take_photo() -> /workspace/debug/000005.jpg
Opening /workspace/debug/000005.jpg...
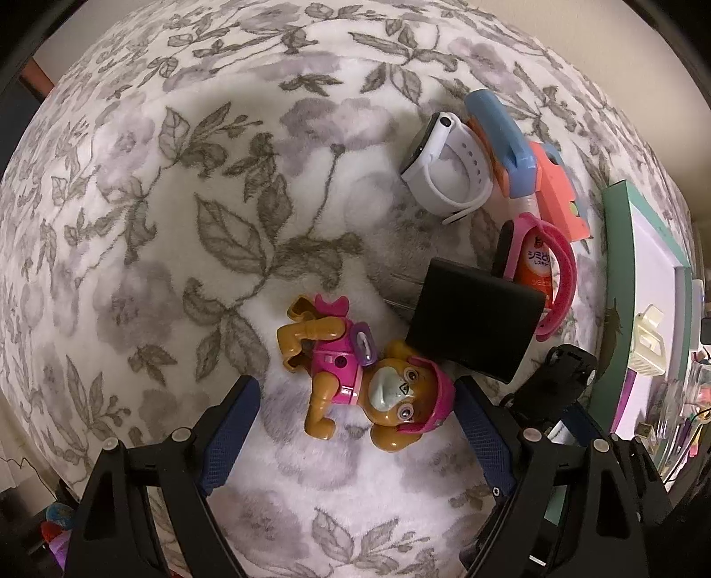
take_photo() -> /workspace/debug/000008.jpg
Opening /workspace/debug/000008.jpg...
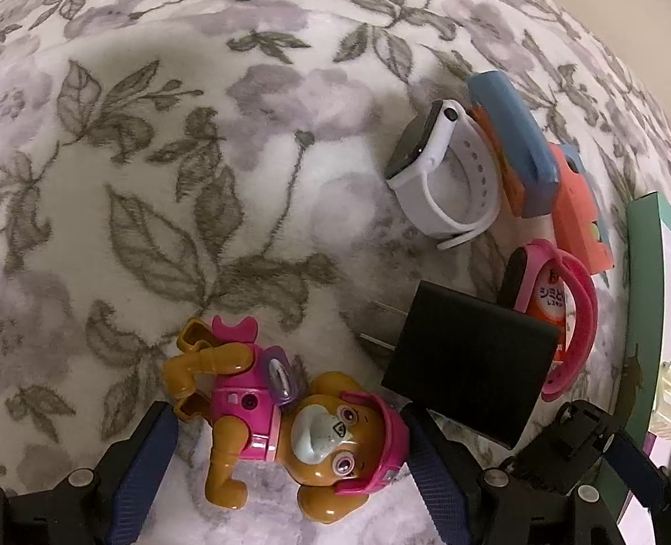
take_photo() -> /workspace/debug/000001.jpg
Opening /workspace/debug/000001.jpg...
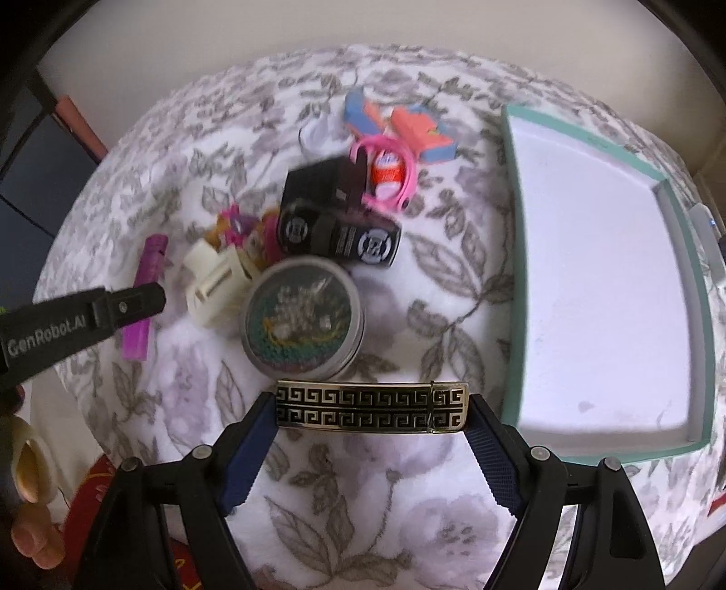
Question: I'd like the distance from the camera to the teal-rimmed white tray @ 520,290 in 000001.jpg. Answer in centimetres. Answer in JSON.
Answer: {"answer_cm": 14.8}

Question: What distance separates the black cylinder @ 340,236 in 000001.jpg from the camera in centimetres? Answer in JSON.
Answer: {"answer_cm": 14.2}

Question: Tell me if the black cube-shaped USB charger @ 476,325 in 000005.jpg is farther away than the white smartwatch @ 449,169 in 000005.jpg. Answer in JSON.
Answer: {"answer": false}

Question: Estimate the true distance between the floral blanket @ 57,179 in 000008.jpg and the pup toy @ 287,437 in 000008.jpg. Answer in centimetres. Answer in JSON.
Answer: {"answer_cm": 14.2}

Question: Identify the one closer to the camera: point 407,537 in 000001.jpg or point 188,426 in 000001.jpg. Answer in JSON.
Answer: {"answer": "point 407,537 in 000001.jpg"}

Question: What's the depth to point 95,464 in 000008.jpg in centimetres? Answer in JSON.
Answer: {"answer_cm": 9.8}

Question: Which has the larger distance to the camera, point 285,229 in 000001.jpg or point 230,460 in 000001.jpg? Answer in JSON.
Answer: {"answer": "point 285,229 in 000001.jpg"}

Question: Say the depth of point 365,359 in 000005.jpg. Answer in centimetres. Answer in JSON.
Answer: {"answer_cm": 10.3}

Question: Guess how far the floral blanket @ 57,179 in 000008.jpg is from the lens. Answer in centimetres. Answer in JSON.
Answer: {"answer_cm": 11.5}

